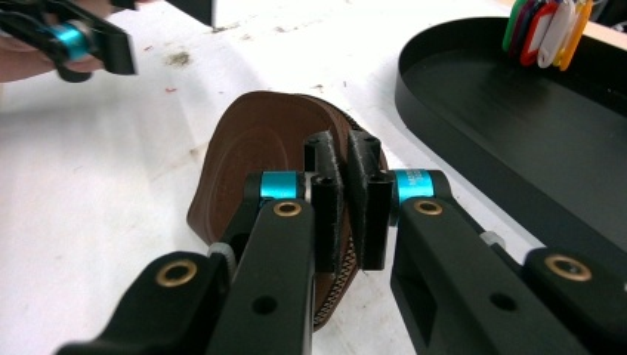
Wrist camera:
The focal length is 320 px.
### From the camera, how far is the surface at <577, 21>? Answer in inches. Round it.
8 in

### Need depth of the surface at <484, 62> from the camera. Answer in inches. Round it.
11 in

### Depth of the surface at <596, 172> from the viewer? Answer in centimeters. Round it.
20 cm

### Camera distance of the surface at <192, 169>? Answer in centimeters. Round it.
23 cm

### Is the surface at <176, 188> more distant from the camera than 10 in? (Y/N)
N

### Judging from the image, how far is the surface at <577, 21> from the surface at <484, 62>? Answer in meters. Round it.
0.08 m

